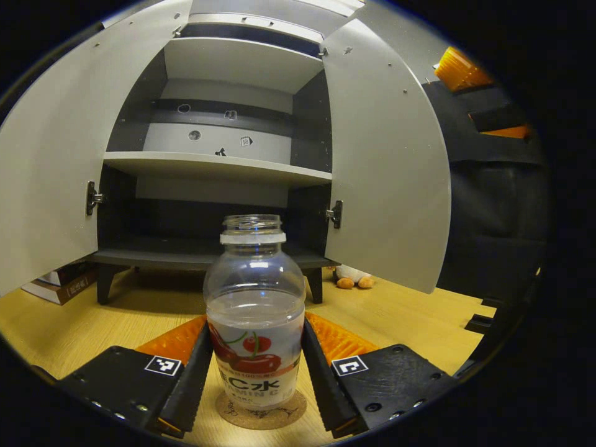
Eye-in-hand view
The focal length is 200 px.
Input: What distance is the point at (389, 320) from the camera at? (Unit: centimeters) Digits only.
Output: 36.6
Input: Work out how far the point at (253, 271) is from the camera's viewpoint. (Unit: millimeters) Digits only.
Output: 97
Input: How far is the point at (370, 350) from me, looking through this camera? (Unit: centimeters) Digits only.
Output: 8.3
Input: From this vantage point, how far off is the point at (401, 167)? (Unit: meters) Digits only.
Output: 0.266
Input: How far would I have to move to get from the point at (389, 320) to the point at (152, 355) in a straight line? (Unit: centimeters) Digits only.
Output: 45.2
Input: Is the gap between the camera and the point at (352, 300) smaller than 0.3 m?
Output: no
